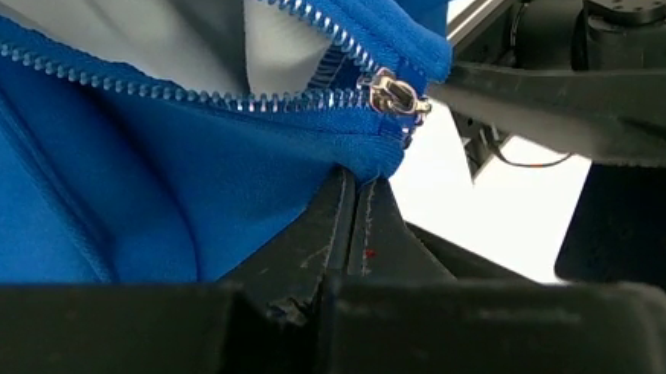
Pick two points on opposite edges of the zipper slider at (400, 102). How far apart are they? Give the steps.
True size ≈ 1.7 cm
Endpoints: (369, 79), (423, 120)
Size in the image = √((423 − 369)² + (120 − 79)²) = 68 px
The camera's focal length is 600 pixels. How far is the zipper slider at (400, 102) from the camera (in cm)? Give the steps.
Depth = focal length × true size / size in the image = 600 × 1.7 / 68 = 15.0 cm
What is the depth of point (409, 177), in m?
0.435
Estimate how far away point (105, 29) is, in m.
0.172
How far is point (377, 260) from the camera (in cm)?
8.8
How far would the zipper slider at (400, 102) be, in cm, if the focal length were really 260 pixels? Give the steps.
Depth = focal length × true size / size in the image = 260 × 1.7 / 68 = 6.5 cm
